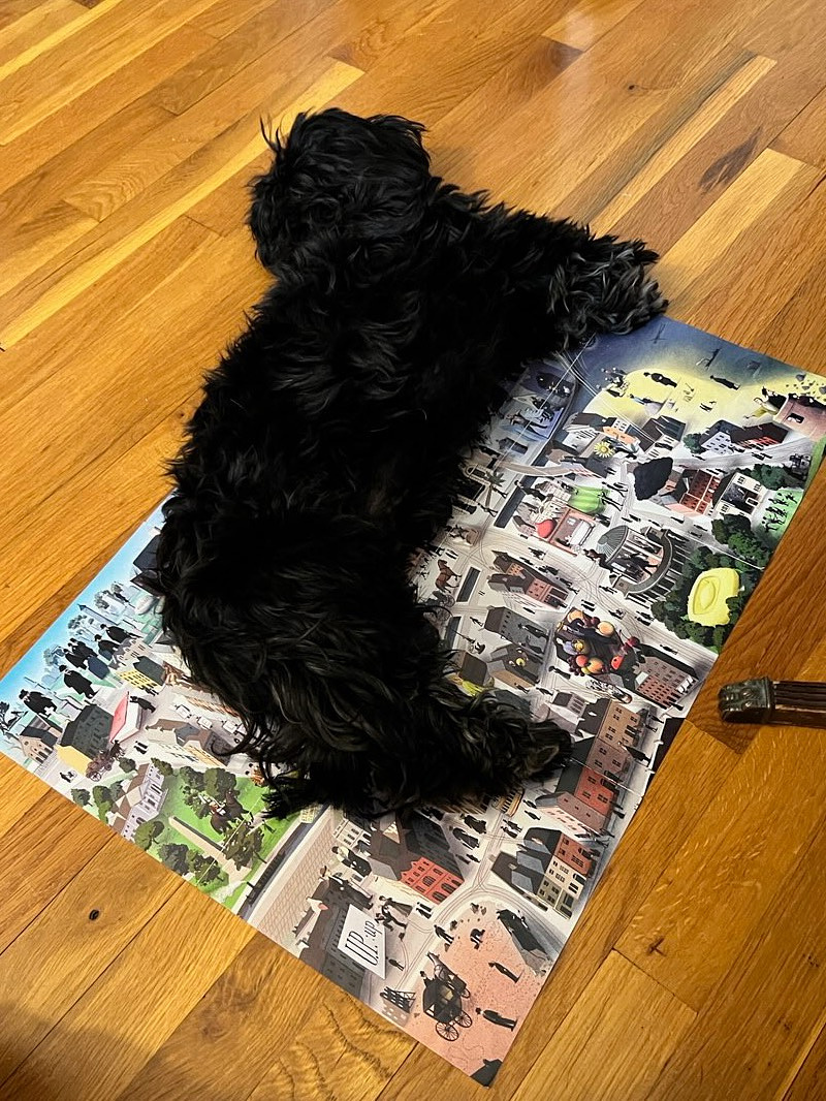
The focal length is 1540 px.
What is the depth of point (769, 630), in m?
1.269
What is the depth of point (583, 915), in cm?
116.9
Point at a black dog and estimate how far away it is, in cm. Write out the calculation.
Pixel: (367, 463)
Opposite edges: (295, 810), (416, 127)
Span in pixels = √((416 - 295)² + (810 - 127)²) = 694 px
Physical span ≈ 57.0 cm
Depth = focal length · physical span / span in pixels = 1540 · 57.0 / 694 = 126.5 cm
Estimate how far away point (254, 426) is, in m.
1.252
